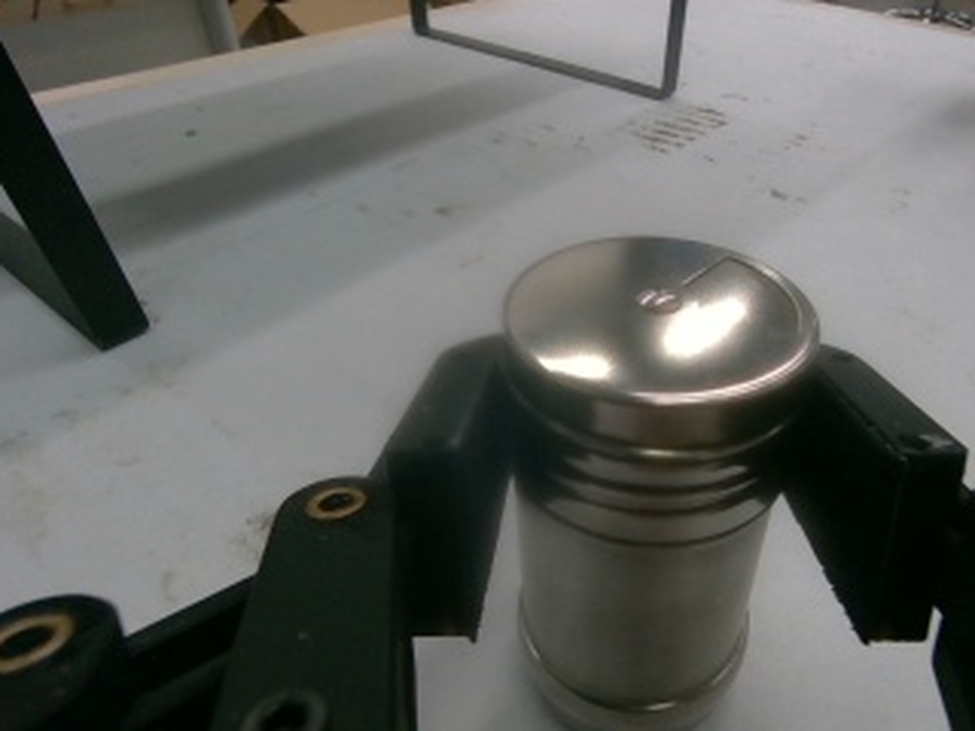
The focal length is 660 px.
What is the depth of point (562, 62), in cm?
41.9
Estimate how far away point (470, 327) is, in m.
0.209
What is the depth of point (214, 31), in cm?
152.8
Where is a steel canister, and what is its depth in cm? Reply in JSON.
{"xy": [662, 330], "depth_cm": 7.8}
